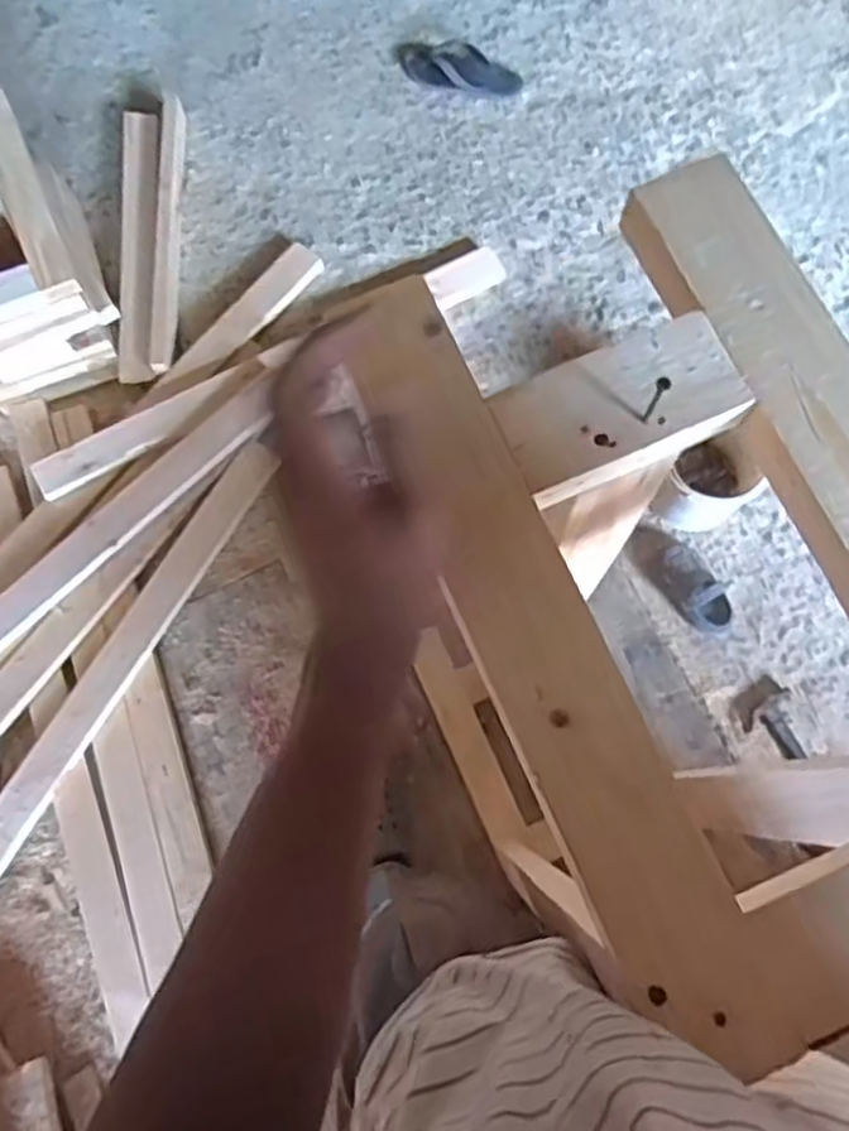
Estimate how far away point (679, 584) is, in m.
1.47
